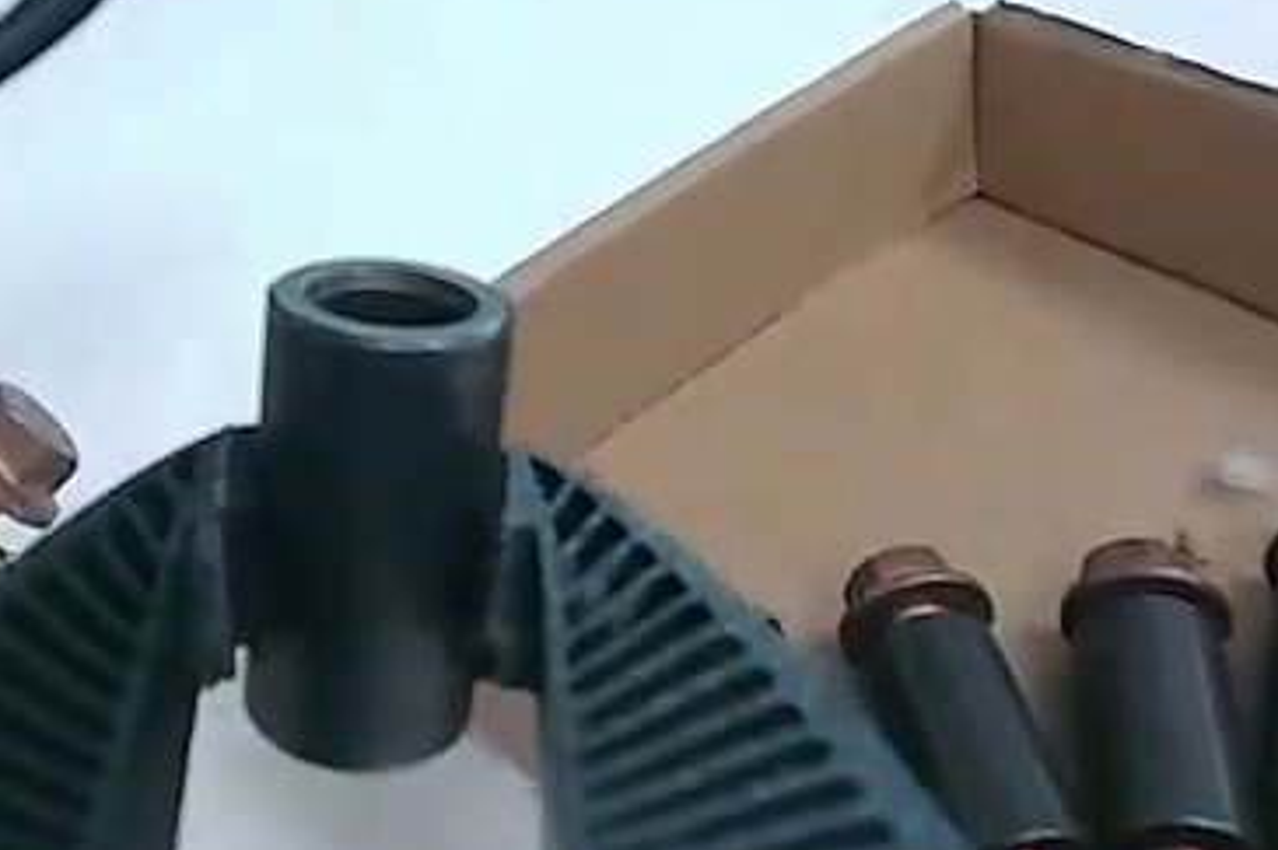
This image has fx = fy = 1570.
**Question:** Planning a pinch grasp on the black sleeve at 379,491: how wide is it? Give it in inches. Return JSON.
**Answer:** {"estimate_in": 0.8}

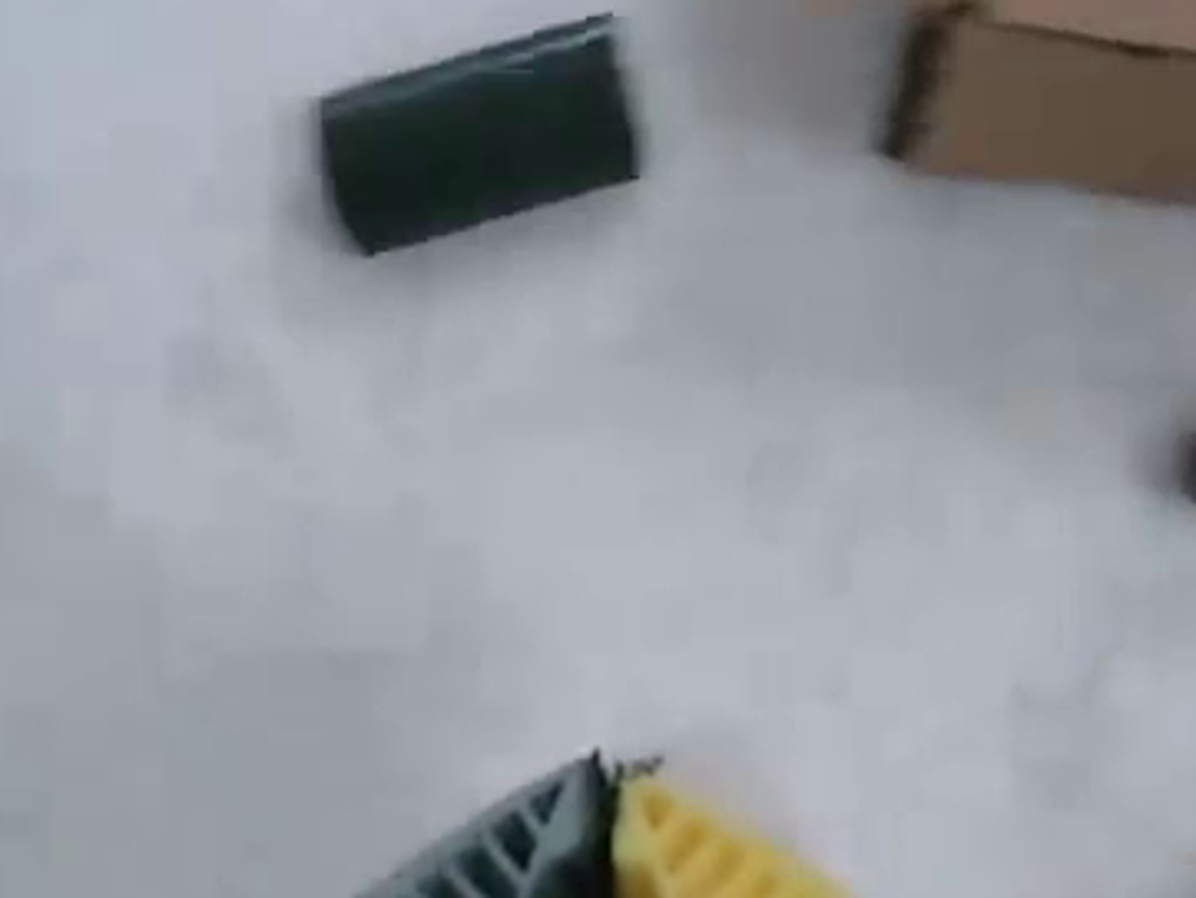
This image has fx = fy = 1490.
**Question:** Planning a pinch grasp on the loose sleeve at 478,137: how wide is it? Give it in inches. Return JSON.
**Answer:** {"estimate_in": 0.7}

